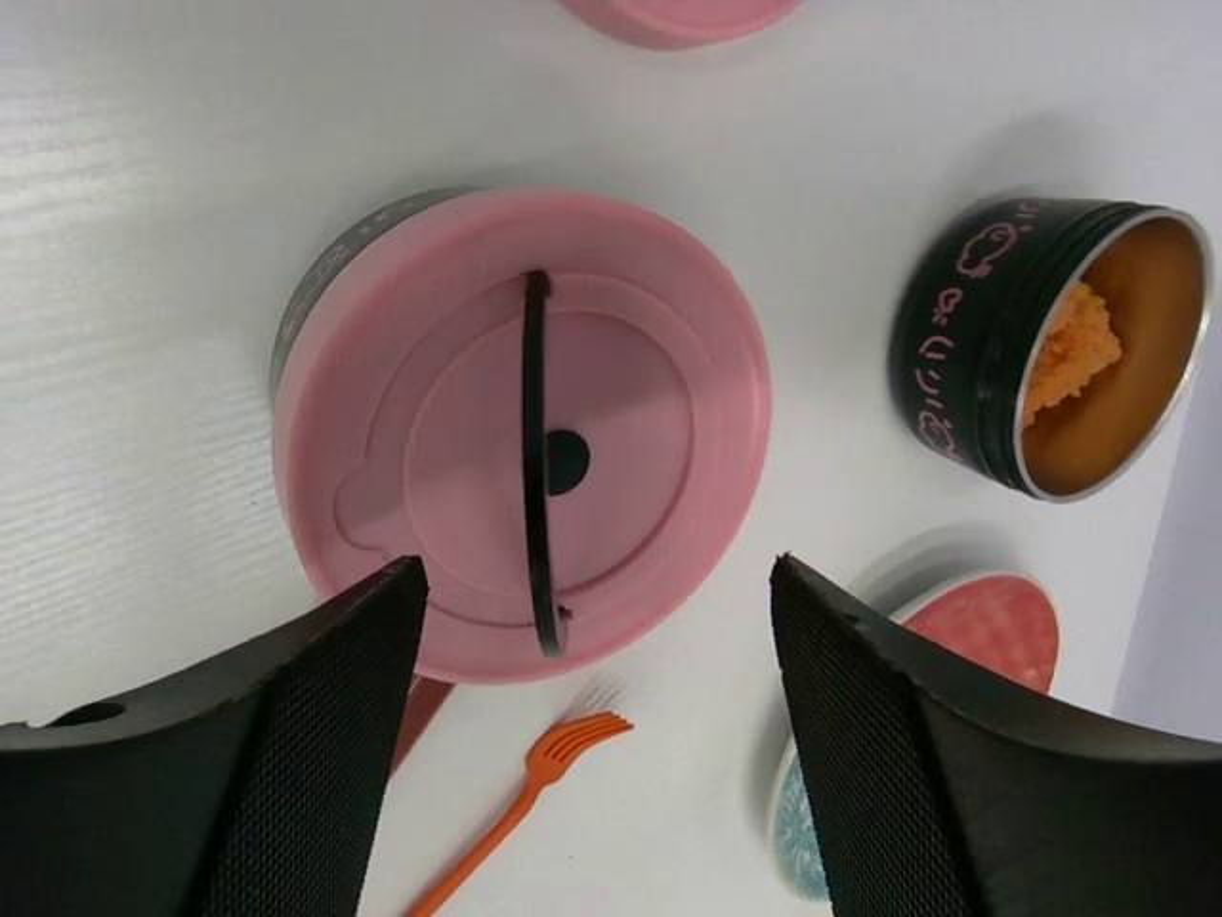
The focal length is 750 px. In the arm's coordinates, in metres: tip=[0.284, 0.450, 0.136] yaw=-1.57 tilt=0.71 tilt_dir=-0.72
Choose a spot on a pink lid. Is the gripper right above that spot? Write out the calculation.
Pink lid: pixel (396, 444)
Going straight down, the gripper lands at: (522, 505)
Gap right in the picture ≈ -0.028 m
Gap up in the picture ≈ 0.019 m
Picture right, in the arm's axes = (cos(yaw), sin(yaw)) = (cos(-1.57), sin(-1.57)) = (0.001, -1.000)
Picture up, in the arm's axes = (-sin(yaw), cos(yaw)) = (1.000, 0.001)
Move = gap right × picture right + gap up × picture up = -0.028 × (0.001, -1.000) + 0.019 × (1.000, 0.001) = (0.019, 0.028) m
New position = tip + move = (0.284, 0.450) + (0.019, 0.028) = (0.303, 0.478) m
Length of the move = √(0.019² + 0.028²) = 0.034 m
Lined up (within 0.02 m)? 0.034 ≥ 0.02, so no
